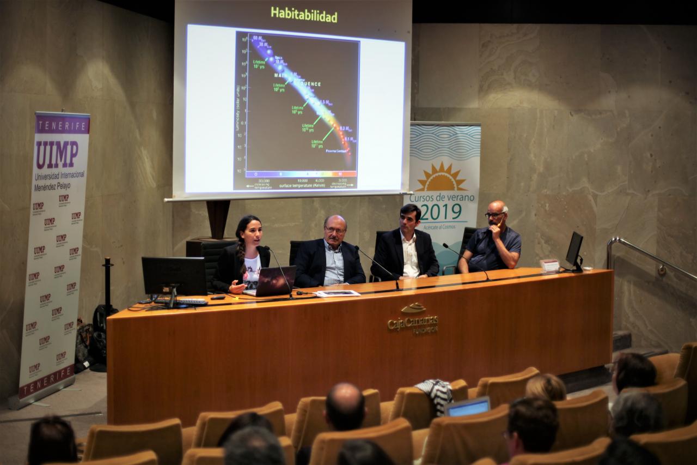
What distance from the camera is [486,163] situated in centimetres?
824

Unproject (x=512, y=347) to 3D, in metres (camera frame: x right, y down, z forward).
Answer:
(1.12, 0.79, 5.31)

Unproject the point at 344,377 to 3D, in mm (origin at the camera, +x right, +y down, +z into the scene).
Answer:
(-24, 864, 4617)

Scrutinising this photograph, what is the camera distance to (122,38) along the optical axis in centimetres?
677

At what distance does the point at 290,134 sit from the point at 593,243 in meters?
3.65

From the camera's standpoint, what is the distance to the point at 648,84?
812 cm

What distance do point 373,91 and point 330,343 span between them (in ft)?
9.52

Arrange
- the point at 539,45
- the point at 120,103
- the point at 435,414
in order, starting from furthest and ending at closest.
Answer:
the point at 539,45 → the point at 120,103 → the point at 435,414

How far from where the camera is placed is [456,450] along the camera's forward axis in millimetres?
2631

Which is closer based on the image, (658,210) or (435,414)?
(435,414)

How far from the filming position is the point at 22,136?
5.44m

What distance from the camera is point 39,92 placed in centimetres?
559

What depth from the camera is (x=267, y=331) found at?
438 centimetres

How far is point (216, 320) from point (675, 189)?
5779 millimetres

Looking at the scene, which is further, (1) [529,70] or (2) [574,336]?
(1) [529,70]

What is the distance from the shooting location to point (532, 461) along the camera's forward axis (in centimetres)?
225

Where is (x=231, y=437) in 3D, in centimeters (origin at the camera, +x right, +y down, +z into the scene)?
(-33, 58, 218)

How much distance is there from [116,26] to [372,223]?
3217 mm

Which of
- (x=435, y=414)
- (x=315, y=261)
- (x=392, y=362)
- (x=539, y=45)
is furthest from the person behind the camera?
(x=539, y=45)

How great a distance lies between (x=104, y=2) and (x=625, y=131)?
530 centimetres

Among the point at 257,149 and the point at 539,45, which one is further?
the point at 539,45

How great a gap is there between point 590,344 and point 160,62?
4723mm

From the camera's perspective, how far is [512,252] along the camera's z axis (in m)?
6.09
